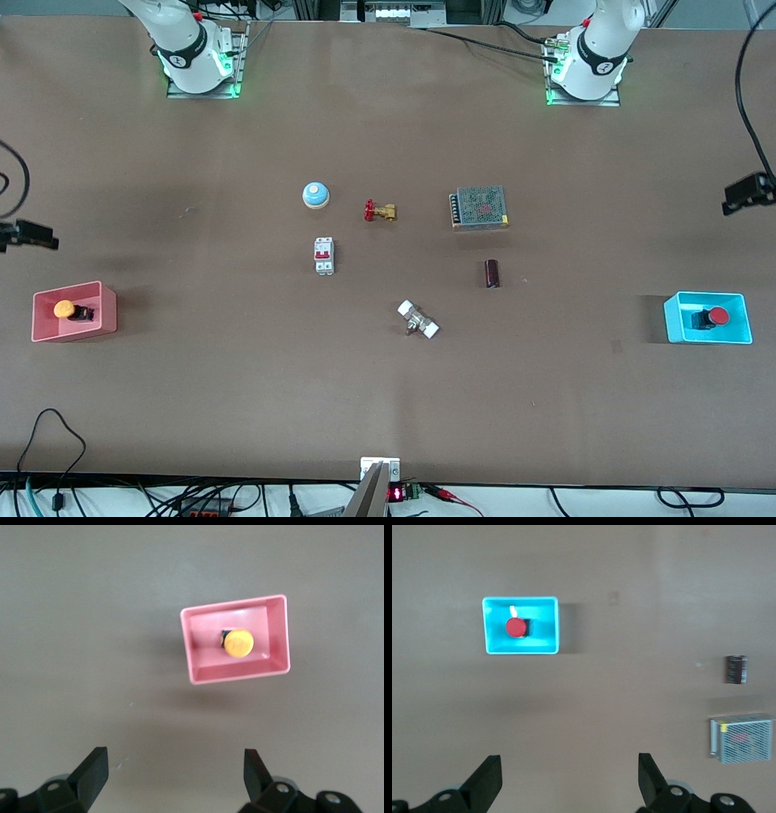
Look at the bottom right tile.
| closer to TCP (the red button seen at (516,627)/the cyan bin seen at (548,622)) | the red button |
